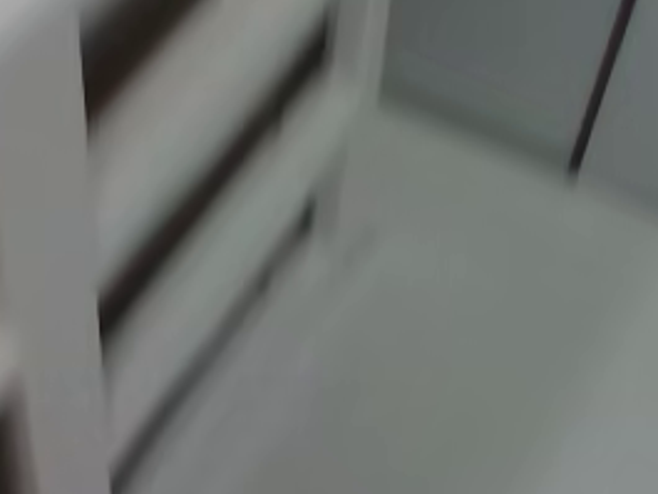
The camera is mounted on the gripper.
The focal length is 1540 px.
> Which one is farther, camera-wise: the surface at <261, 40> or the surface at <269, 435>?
The surface at <269, 435>
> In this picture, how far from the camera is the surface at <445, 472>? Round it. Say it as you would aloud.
Fifty-four centimetres
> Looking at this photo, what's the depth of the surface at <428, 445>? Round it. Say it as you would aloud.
Fifty-five centimetres
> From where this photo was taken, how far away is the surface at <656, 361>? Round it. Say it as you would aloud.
Fifty-eight centimetres
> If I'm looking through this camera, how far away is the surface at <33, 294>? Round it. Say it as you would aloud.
Thirty-two centimetres
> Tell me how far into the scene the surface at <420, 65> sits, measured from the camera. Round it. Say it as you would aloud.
Sixty-three centimetres
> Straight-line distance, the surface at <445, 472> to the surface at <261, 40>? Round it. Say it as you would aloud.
Twenty-one centimetres
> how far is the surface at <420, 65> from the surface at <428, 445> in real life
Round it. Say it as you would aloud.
Seventeen centimetres
